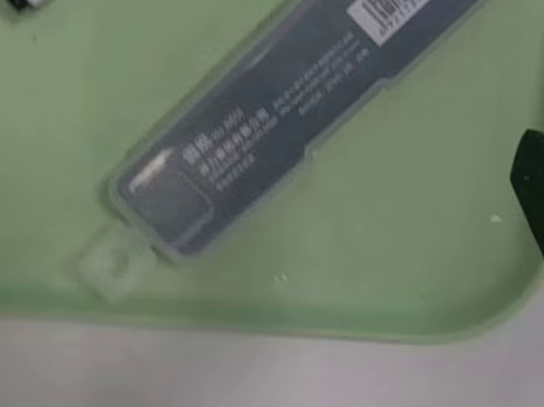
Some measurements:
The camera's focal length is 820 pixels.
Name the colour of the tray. The tray is light green.
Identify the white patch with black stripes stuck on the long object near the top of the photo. A barcode label
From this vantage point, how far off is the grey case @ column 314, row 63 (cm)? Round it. Approximately 22 cm
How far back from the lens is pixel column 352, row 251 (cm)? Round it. Approximately 25 cm
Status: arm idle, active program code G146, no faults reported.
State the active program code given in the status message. G146
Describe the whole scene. A long, dark plastic case with pale printed text and a barcode label lies diagonally on a green tray with a rounded corner. The tray rests on a pale surface. Parts of dark objects show at the right edge and in the top left corner.
